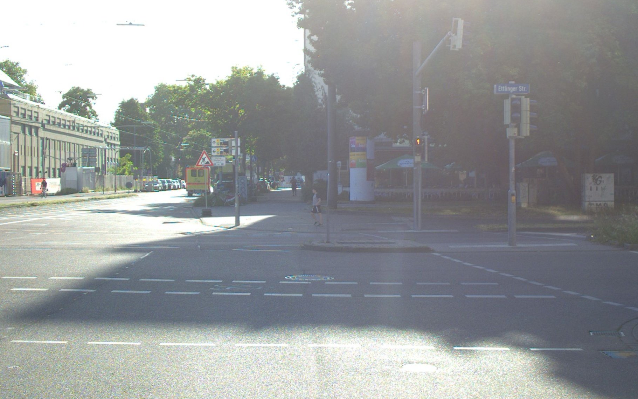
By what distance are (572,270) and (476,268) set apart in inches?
64.1

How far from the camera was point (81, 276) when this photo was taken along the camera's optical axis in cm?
1868

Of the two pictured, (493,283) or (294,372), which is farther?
(493,283)

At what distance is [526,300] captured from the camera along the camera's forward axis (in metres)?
16.1

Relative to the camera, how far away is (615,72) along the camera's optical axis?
47.9 m

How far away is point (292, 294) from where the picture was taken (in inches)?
651

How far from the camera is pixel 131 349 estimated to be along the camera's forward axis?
11.1 meters

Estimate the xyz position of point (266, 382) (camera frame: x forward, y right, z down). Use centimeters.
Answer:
(950, -42, 144)

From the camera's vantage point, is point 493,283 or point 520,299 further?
point 493,283

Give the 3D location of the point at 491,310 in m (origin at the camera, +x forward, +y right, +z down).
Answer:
(14.91, 2.15, 1.37)

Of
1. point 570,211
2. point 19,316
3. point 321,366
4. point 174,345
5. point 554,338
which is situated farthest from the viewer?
point 570,211

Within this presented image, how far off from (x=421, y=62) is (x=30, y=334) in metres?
34.5

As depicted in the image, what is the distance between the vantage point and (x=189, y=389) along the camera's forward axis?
9045 mm

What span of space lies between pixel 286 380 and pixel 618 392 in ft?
8.47

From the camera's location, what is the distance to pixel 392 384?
9.49m

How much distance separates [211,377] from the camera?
31.4 ft

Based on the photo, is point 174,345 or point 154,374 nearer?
point 154,374

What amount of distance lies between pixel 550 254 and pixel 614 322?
9.67 m

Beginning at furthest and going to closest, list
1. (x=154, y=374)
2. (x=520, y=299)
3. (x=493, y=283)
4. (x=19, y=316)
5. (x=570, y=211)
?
(x=570, y=211) > (x=493, y=283) > (x=520, y=299) > (x=19, y=316) > (x=154, y=374)

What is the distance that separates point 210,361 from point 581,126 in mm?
34750

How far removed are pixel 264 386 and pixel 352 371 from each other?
119cm

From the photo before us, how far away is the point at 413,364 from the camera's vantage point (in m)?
10.5

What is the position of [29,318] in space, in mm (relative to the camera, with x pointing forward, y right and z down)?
(13360, -3225, 1316)
